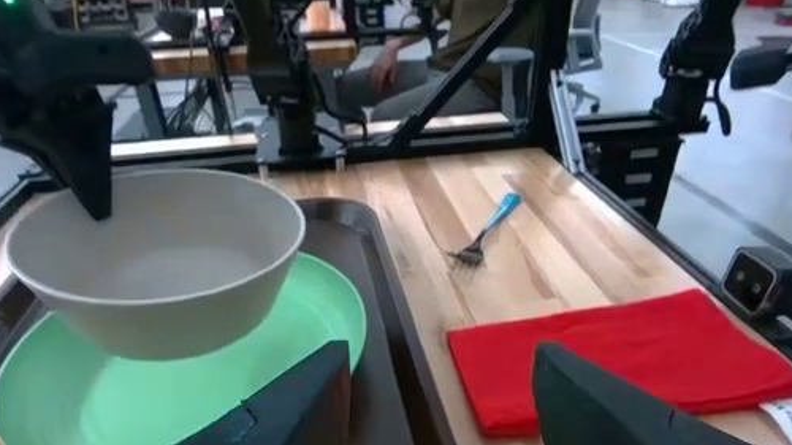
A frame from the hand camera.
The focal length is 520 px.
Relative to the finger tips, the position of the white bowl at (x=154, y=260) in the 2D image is higher.
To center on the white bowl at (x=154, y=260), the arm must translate left.
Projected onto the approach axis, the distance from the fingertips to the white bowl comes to 256 mm.
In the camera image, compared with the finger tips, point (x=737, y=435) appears lower.
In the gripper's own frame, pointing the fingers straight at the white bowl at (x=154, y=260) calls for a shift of 191 mm to the left and 57 mm down.
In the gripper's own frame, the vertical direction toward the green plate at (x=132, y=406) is down.
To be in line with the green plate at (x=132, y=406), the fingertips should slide 206 mm to the left.
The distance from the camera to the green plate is 368 mm.
